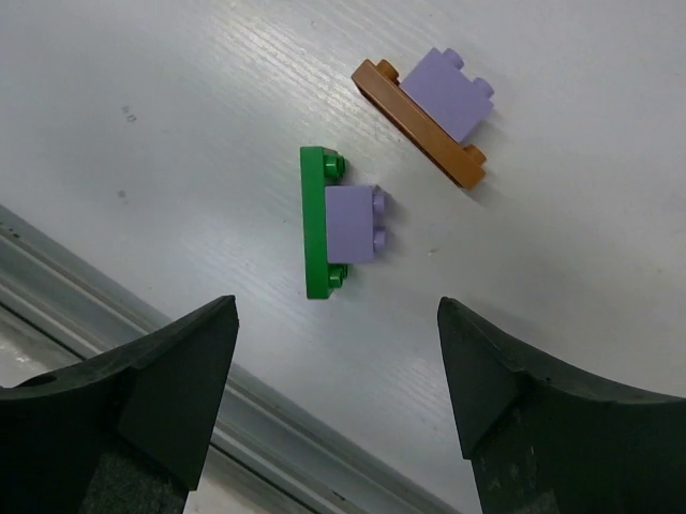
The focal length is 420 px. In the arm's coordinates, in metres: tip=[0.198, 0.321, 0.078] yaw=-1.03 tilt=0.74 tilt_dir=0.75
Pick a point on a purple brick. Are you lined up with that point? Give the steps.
Purple brick: at (447, 94)
Spot straight below the gripper: (363, 275)
Offset right in the image ≈ 0.037 m
Offset up in the image ≈ 0.077 m
Image right, in the arm's axes = (cos(yaw), sin(yaw)) = (cos(-1.03), sin(-1.03)) = (0.515, -0.857)
Image up, in the arm's axes = (-sin(yaw), cos(yaw)) = (0.857, 0.515)
Move = offset right * image right + offset up * image up = 0.037 * (0.515, -0.857) + 0.077 * (0.857, 0.515) = (0.085, 0.008) m
Goal = tip + move = (0.198, 0.321) + (0.085, 0.008) = (0.283, 0.329) m
Length of the move = sqrt(0.085^2 + 0.008^2) = 0.085 m
Lined up (within 0.02 m)? 0.085 >= 0.02, so no
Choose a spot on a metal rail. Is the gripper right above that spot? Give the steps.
Metal rail: at (130, 311)
Spot straight below the gripper: (363, 275)
Offset right in the image ≈ -0.131 m
Offset up in the image ≈ -0.025 m
Image right, in the arm's axes = (cos(yaw), sin(yaw)) = (cos(-1.03), sin(-1.03)) = (0.515, -0.857)
Image up, in the arm's axes = (-sin(yaw), cos(yaw)) = (0.857, 0.515)
Move = offset right * image right + offset up * image up = -0.131 * (0.515, -0.857) + (-0.025) * (0.857, 0.515) = (-0.089, 0.099) m
Goal = tip + move = (0.198, 0.321) + (-0.089, 0.099) = (0.109, 0.420) m
Length of the move = sqrt((-0.089)^2 + 0.099^2) = 0.133 m
Lined up (within 0.02 m)? 0.133 >= 0.02, so no
